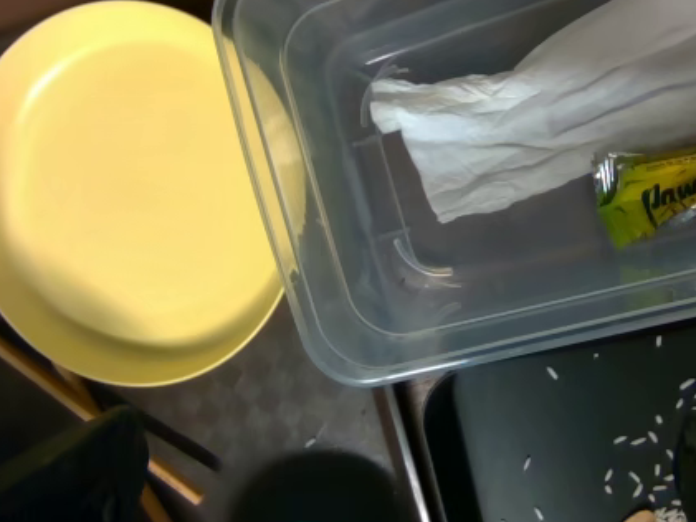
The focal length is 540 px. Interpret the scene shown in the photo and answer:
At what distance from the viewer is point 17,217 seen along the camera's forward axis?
0.305 metres

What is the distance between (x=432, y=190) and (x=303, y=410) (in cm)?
13.0

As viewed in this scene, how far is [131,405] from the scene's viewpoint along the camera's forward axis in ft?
1.000

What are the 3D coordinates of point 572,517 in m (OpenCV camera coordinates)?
(0.109, 0.125, 0.249)

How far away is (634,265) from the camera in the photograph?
0.734 feet

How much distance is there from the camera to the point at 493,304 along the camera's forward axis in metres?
0.242

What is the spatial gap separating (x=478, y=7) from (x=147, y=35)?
6.26 inches

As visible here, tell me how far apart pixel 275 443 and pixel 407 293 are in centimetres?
10.8

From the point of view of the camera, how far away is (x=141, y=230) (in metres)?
0.291

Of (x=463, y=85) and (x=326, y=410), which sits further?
(x=326, y=410)

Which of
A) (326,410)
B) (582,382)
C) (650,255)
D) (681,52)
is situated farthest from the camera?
(326,410)

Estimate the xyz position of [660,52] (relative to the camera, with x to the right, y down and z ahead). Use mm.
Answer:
(124, -83, 200)

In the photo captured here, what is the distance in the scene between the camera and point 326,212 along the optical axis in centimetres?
22.2

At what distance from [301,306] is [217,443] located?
0.163m

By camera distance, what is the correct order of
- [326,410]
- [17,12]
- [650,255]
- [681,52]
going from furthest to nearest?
[17,12]
[326,410]
[650,255]
[681,52]

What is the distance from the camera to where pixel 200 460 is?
0.976 feet

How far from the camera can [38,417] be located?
0.320 meters

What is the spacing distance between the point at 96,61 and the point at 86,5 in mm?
27

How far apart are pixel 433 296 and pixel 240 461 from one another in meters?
0.138

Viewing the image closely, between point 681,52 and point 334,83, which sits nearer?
point 681,52

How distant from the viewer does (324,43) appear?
24.9 centimetres

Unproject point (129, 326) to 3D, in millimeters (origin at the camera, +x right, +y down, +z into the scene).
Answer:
(-115, 35, 299)

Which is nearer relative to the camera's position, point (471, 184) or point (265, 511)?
point (471, 184)
